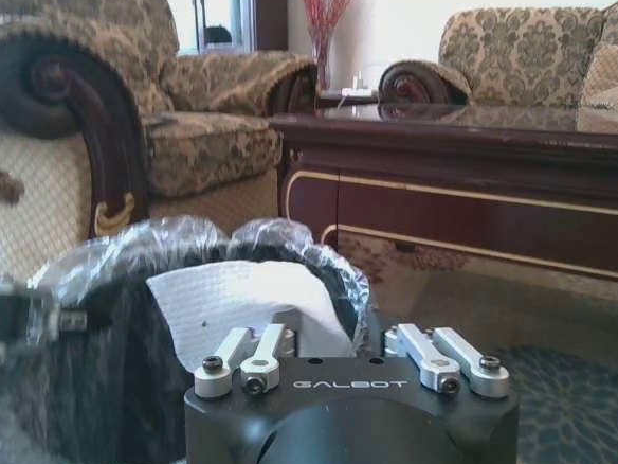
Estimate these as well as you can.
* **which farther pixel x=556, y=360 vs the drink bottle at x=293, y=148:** No drink bottle in view
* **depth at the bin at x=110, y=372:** 30.2cm
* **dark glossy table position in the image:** x=458, y=149
